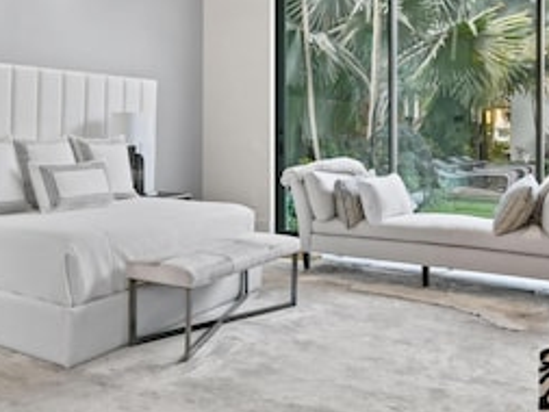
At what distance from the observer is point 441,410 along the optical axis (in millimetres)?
2702

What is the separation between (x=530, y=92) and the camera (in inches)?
215

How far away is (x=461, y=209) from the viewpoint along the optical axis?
229 inches

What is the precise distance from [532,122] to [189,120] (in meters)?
3.26

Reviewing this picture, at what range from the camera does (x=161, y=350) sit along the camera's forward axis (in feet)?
10.8

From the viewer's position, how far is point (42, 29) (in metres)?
5.00

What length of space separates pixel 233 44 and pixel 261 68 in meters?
0.44

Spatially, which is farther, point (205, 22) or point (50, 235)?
point (205, 22)

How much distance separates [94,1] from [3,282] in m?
3.13

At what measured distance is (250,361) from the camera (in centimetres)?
320

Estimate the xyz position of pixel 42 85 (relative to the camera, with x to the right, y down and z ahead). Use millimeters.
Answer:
(-1782, -925, 4822)

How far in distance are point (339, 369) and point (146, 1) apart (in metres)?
4.25

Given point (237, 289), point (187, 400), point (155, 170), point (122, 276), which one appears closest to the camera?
point (187, 400)

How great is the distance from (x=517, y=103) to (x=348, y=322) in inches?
107

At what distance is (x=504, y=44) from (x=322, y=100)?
5.78 ft

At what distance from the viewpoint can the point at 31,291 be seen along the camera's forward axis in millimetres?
3086

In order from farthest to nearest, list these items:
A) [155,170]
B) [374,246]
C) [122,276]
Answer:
[155,170]
[374,246]
[122,276]

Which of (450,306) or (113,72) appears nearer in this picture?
(450,306)

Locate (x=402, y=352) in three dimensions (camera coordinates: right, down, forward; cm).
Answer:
(63, 72, 340)

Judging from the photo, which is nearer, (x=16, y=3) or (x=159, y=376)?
(x=159, y=376)

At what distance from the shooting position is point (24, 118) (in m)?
4.70

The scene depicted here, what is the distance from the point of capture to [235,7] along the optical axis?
6.61 metres

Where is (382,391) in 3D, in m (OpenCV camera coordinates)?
(0.45, 0.77, 2.88)
